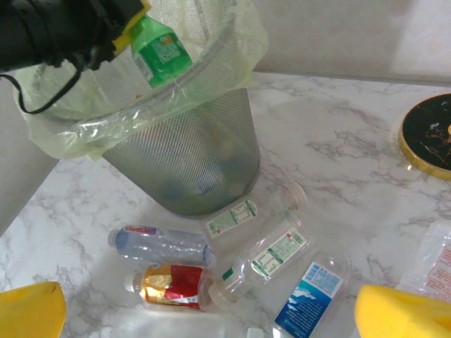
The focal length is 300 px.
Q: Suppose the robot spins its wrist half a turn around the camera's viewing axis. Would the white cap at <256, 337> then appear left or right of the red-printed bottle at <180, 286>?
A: Left.
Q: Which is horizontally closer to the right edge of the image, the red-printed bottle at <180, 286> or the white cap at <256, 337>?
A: The white cap.
